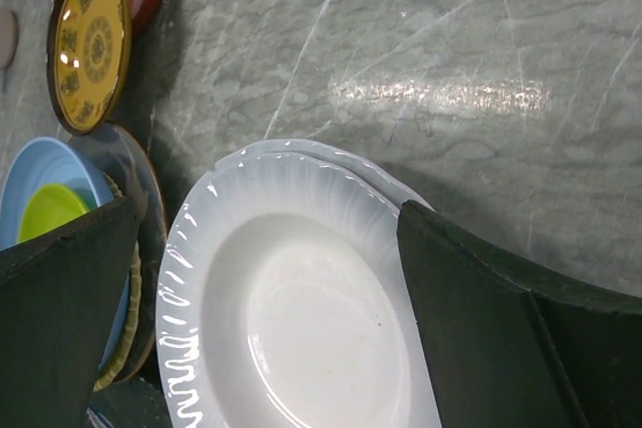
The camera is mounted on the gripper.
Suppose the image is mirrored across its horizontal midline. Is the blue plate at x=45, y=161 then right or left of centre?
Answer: left
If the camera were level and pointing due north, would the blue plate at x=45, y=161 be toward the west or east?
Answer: west
